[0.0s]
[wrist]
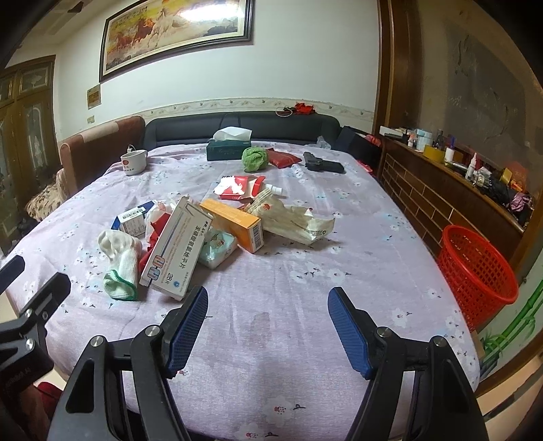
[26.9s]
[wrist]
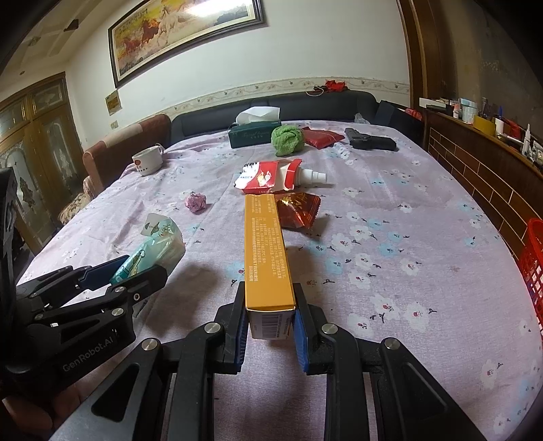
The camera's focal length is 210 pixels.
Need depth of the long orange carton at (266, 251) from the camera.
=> 11.8 centimeters
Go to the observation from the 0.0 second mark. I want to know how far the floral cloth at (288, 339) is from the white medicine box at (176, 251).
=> 14.7 centimeters
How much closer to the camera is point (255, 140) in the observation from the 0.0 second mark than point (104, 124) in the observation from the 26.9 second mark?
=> 39.1 centimeters
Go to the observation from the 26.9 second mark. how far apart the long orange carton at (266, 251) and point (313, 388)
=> 9.1 centimeters
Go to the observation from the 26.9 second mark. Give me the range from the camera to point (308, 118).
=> 131.6 centimeters
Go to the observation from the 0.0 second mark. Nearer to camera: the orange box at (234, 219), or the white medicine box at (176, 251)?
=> the white medicine box
